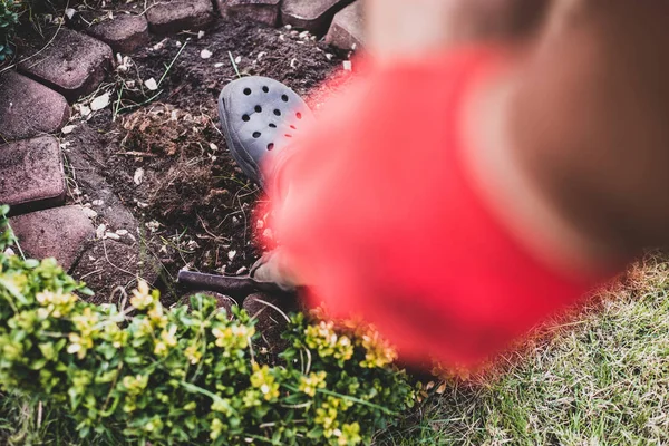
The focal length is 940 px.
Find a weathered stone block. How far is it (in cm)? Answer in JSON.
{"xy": [69, 64], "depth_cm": 120.2}
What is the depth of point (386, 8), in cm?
84.4
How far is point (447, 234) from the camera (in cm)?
85.3
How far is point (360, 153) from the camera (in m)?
0.90
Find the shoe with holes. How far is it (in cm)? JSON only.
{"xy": [259, 119], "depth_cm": 116.9}
